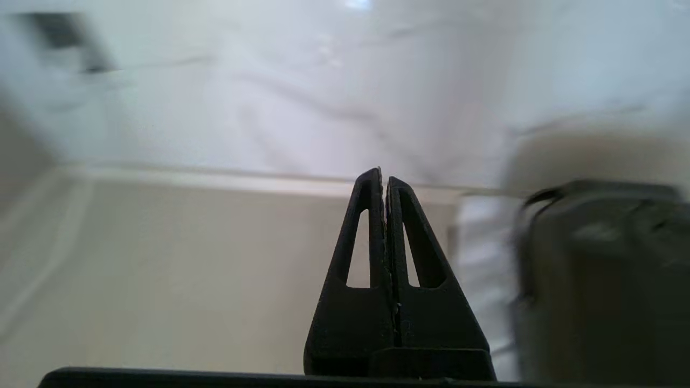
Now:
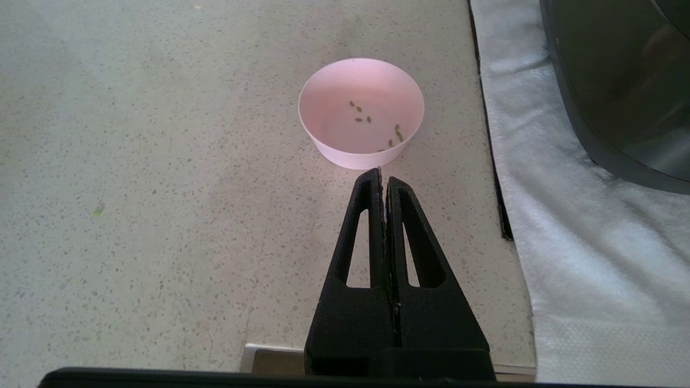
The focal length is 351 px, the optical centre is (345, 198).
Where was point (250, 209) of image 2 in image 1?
out of view
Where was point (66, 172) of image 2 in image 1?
out of view
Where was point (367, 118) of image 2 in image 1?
out of view
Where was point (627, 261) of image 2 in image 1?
out of view
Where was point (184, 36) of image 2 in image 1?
[241, 298]
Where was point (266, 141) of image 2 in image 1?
out of view
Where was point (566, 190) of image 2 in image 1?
out of view
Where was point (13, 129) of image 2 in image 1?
out of view
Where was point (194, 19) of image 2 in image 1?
[249, 278]
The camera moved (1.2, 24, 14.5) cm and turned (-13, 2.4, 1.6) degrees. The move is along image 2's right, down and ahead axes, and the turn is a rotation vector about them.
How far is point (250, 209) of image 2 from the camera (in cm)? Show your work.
In image 1: out of view, so can't triangulate
Depth by eye ≈ 31.9 cm
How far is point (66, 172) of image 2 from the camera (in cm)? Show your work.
In image 1: out of view, so can't triangulate
Depth by eye ≈ 34.0 cm
